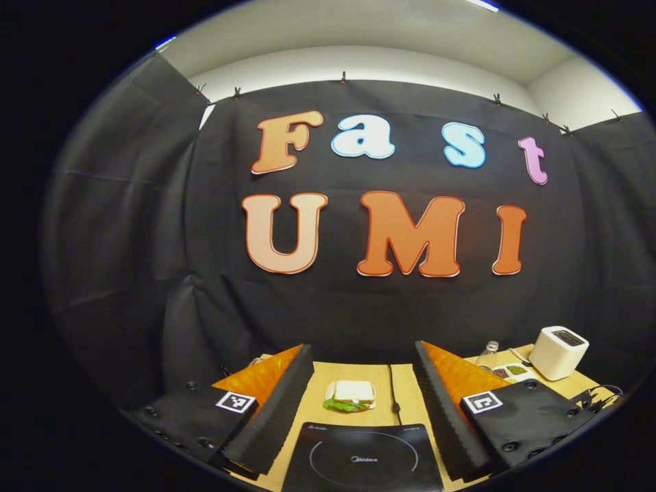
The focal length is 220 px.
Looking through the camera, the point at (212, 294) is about 779 millimeters away.
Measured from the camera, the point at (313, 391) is 508 millimeters away.
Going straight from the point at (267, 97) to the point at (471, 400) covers 1140 millimeters.
